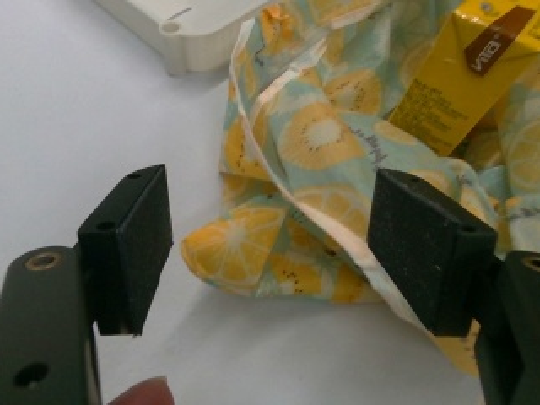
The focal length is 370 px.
### please estimate depth for pixel 95,43
Use millimetres. A rough figure will do. Just the number.
287

### please estimate depth for pixel 394,103
Use millimetres. A rough figure will do. Just the number.
250

### please estimate depth for pixel 372,108
Use millimetres. A rough figure will do. Just the number.
233

